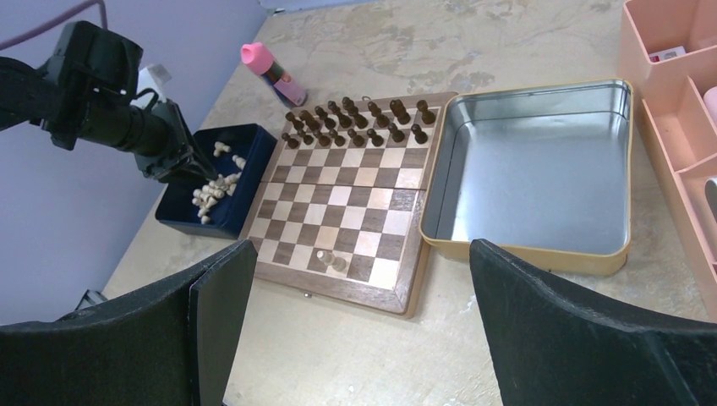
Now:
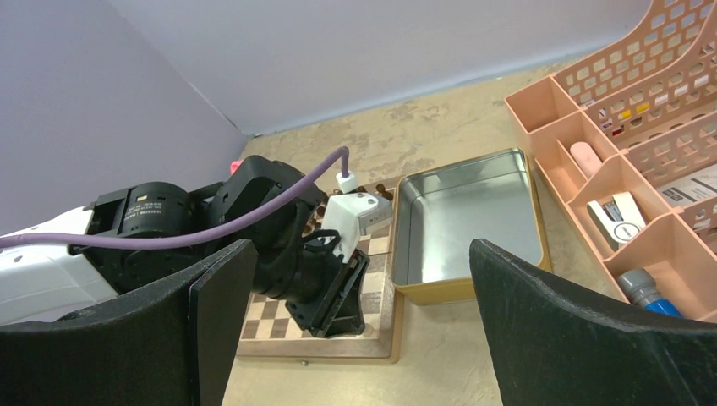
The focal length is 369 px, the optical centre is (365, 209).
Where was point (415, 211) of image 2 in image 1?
[459, 140]
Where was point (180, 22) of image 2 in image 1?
out of view
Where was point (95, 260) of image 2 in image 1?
moved
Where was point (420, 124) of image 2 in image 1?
[484, 24]
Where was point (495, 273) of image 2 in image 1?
on the gripper
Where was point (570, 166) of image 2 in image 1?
[693, 117]
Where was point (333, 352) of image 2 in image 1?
[340, 293]
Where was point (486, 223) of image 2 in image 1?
[549, 174]
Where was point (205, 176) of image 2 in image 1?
[214, 55]
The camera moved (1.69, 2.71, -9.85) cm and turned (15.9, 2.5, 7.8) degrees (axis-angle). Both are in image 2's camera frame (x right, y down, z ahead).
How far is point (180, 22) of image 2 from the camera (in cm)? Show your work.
In image 1: out of view, so can't triangulate
Depth ≈ 79.2 cm
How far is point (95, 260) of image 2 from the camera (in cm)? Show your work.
In image 1: it moved, so can't triangulate
Depth ≈ 25.4 cm
